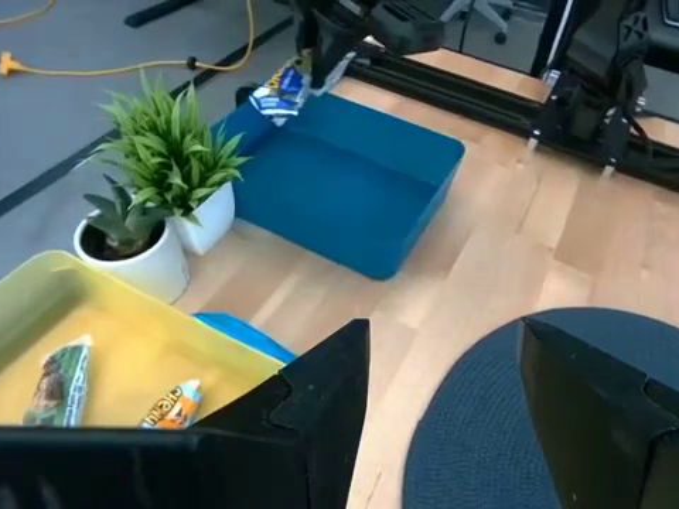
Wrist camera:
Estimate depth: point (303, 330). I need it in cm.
The estimated depth of point (303, 330) from the camera is 43.0 centimetres.
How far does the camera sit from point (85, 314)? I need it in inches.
Relative to the camera, point (85, 314) sits at a depth of 17.3 inches.
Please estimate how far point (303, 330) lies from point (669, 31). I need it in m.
The 3D distance between point (303, 330) and point (669, 31) comes to 0.808 metres.
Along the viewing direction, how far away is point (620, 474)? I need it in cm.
The depth of point (620, 474) is 6.1 centimetres.
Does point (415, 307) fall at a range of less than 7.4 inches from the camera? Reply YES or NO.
NO
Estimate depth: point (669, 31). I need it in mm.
Measured from the camera, point (669, 31) is 726 millimetres away.
